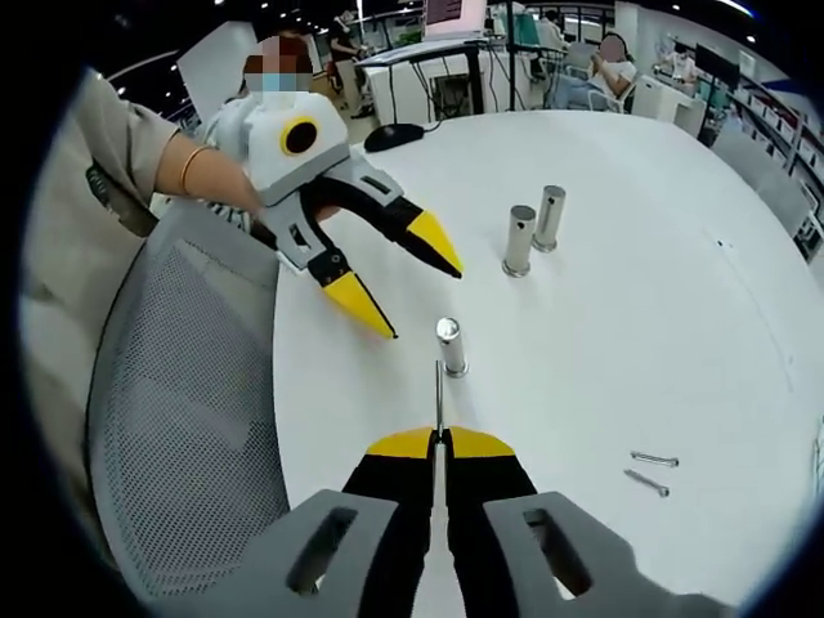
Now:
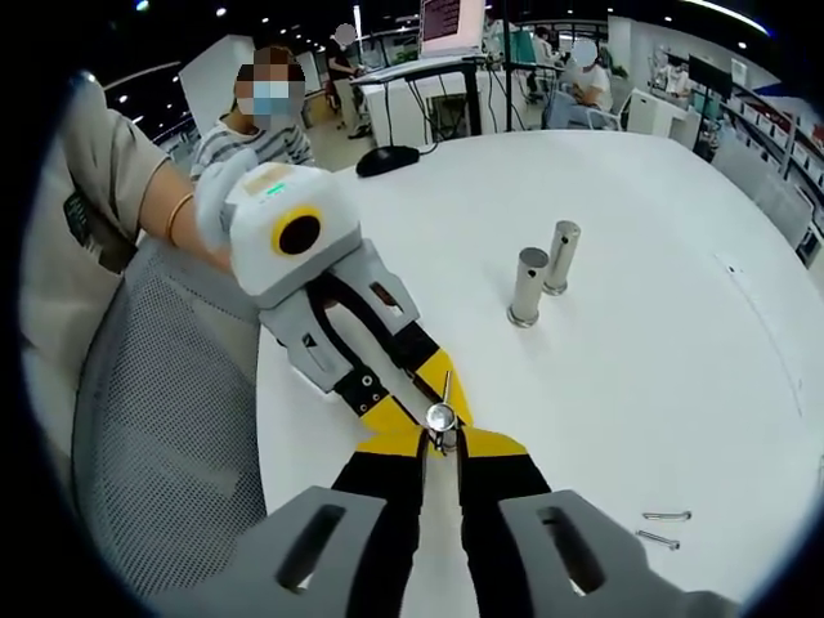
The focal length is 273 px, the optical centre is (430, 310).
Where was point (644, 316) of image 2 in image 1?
[629, 275]
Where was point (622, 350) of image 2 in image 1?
[607, 303]
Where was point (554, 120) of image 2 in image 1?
[557, 101]
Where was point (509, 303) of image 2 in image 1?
[503, 257]
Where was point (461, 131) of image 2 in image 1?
[464, 110]
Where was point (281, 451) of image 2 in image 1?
[295, 393]
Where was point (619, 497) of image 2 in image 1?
[608, 437]
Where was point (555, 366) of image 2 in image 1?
[544, 312]
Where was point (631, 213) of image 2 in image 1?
[622, 186]
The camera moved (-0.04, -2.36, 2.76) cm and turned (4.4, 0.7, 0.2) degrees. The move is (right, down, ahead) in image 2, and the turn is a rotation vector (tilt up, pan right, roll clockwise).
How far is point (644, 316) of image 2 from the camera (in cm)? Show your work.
Same point in image 1: (629, 275)
Lens distortion: too large to triangulate
Depth ≈ 19.0 cm
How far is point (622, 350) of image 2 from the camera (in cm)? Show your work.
Same point in image 1: (607, 303)
Lens distortion: too large to triangulate
Depth ≈ 17.7 cm
